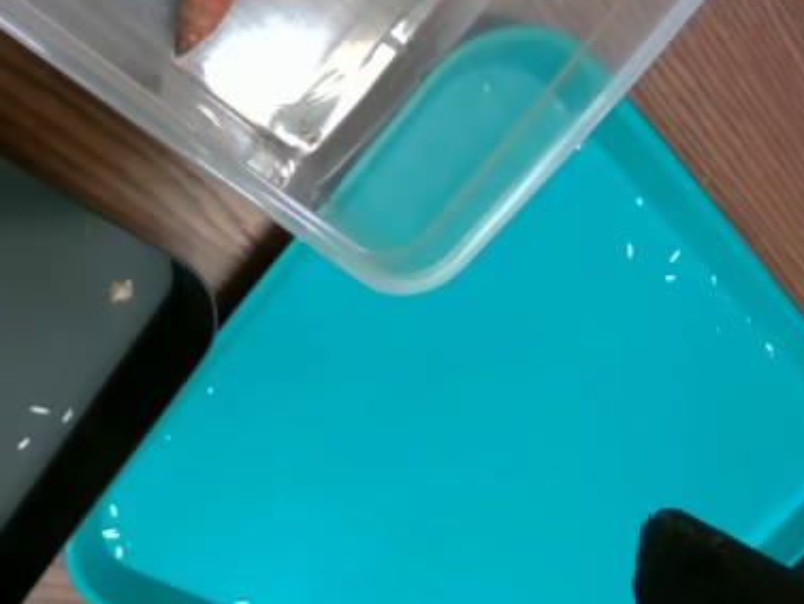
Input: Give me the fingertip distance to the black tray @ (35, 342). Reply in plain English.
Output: About 7.5 in.
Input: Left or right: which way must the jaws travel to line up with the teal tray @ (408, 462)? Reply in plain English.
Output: Looks like right.
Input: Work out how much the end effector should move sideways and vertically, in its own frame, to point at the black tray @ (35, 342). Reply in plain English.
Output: Shift 4.0 in left and 2.3 in down.
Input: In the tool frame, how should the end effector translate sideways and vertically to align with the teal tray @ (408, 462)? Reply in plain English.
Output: Shift 1.9 in right and 5.8 in down.
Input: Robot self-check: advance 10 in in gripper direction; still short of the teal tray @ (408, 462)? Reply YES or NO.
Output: NO
